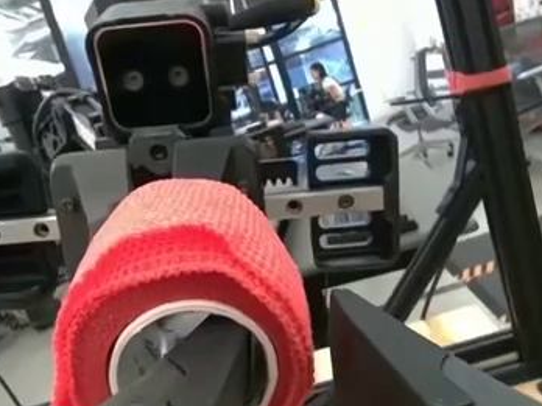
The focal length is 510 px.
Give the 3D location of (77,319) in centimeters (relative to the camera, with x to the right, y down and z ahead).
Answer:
(-3.6, 2.2, 9.0)

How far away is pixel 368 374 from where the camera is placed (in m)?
0.085

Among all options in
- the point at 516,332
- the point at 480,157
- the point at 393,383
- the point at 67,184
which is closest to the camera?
the point at 393,383

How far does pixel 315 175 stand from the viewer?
200 millimetres

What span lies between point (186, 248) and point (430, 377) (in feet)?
0.153

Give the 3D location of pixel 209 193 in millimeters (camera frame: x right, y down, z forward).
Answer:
(-14, -2, 115)

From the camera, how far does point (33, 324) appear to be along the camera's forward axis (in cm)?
387.6

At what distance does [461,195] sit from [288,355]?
1.410 feet

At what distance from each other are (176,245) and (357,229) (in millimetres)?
129

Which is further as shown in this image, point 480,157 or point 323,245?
point 480,157

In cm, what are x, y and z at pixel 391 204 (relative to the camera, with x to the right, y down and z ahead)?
(4.6, 0.1, 19.8)

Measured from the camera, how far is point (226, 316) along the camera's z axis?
3.63 inches

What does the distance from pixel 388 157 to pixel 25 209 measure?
5.69 inches

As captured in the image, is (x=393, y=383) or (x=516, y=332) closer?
(x=393, y=383)

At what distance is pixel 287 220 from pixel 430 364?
136 mm

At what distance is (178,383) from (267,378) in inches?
1.42

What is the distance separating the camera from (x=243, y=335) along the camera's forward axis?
8.3 centimetres

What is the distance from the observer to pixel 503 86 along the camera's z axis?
1.515 ft

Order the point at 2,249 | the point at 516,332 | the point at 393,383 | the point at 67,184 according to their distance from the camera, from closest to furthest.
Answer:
the point at 393,383 → the point at 67,184 → the point at 2,249 → the point at 516,332

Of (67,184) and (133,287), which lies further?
(67,184)

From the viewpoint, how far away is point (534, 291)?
1.631 ft

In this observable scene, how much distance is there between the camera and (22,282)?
0.201 m

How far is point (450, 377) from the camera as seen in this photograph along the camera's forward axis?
6.7 centimetres
